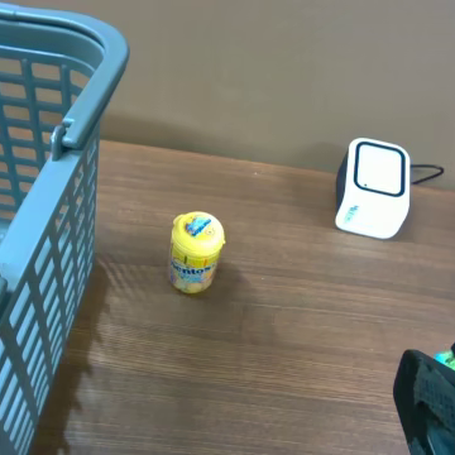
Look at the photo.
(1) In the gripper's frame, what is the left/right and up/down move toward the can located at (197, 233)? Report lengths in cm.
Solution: 0.7cm to the right; 12.4cm down
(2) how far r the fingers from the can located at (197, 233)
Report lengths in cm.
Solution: 34.2cm
